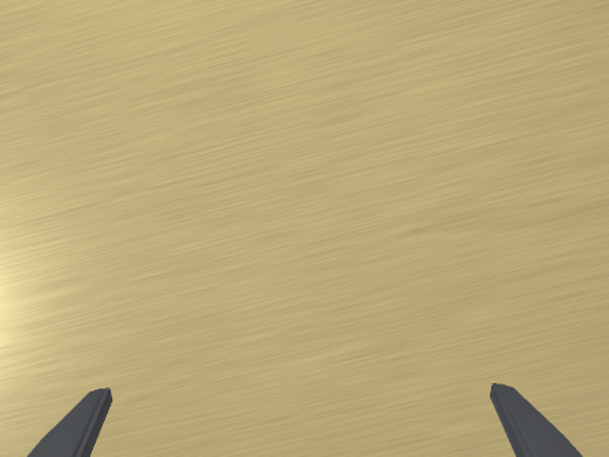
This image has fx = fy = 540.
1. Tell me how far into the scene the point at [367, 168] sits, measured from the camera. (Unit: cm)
I'd estimate 18.6 cm.
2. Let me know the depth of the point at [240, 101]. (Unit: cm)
Roughly 18.3 cm from the viewpoint.
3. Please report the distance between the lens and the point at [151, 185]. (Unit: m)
That's 0.187 m.
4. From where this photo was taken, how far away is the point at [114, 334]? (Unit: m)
0.195 m, roughly.
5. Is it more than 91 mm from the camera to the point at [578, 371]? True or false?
True.
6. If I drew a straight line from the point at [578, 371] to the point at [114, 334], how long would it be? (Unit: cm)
About 16.7 cm.
